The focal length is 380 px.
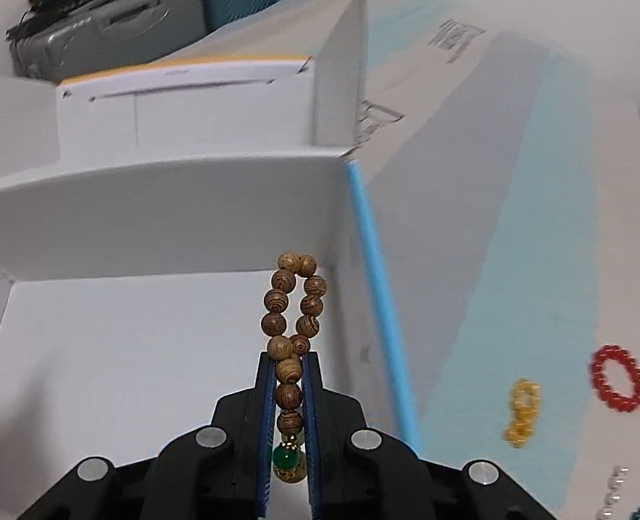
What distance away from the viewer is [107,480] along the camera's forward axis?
5.4cm

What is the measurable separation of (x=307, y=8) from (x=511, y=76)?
51.9cm

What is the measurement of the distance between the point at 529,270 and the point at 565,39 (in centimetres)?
92.0

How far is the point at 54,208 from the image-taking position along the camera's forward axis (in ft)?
0.76

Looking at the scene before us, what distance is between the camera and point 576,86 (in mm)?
700

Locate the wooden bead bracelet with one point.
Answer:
(292,315)

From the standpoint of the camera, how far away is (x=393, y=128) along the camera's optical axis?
50.0 centimetres

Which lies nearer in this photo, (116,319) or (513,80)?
(116,319)

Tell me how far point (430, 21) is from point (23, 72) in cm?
98.5

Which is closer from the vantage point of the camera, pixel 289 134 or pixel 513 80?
pixel 289 134

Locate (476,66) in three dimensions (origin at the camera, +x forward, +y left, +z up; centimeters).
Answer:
(69.6, -34.6, 41.9)

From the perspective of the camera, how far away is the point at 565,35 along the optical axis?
770 mm

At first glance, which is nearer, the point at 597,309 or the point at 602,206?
the point at 597,309

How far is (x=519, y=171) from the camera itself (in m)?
0.47

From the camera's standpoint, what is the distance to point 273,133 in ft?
1.45

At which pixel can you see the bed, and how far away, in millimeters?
[497,240], 372 millimeters

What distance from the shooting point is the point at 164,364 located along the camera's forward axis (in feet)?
0.86

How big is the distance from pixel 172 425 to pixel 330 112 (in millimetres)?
291

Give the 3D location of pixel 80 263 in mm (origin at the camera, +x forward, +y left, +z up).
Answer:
(285, 209, -2)
